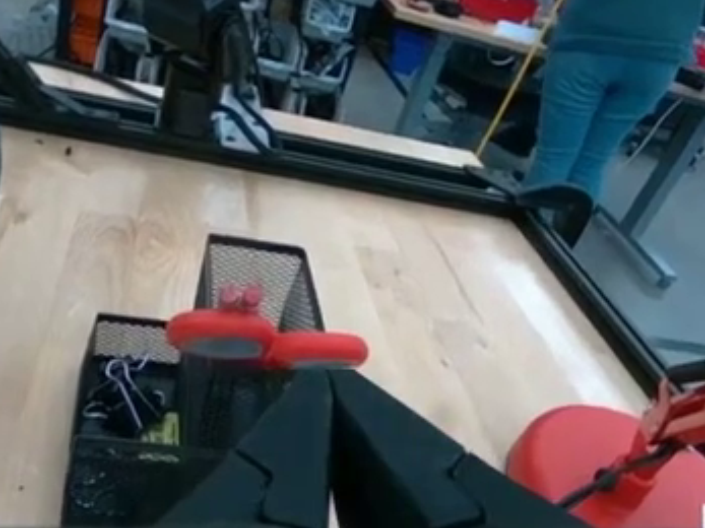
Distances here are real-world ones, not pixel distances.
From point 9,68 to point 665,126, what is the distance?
11.272ft

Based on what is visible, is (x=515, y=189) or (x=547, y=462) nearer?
(x=547, y=462)

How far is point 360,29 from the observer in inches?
86.47

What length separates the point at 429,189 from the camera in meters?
0.70

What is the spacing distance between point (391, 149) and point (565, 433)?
0.45 m

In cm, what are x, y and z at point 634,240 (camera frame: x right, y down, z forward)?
(123.8, -10.1, 311.1)

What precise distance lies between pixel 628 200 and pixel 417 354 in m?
3.27

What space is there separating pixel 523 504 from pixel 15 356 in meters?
0.35

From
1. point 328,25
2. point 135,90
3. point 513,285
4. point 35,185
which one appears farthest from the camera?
point 328,25

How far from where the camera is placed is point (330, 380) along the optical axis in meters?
0.10

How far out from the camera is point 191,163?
614mm

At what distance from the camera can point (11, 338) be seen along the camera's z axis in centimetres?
36.0

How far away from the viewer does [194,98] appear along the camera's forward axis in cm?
60.4

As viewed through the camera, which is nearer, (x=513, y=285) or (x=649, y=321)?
(x=513, y=285)

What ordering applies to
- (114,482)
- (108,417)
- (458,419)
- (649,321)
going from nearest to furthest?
(114,482)
(108,417)
(458,419)
(649,321)

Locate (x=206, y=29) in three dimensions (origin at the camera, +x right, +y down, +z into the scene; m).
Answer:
(-0.125, -0.199, 0.549)

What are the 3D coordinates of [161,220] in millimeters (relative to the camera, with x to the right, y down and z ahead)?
(-155, -36, 516)

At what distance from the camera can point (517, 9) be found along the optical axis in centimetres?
242.5

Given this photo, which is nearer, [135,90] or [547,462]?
[547,462]

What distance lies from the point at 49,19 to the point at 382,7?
1224 millimetres

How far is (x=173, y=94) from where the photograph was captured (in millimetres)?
601

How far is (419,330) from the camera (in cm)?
50.4

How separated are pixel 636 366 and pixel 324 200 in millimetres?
302
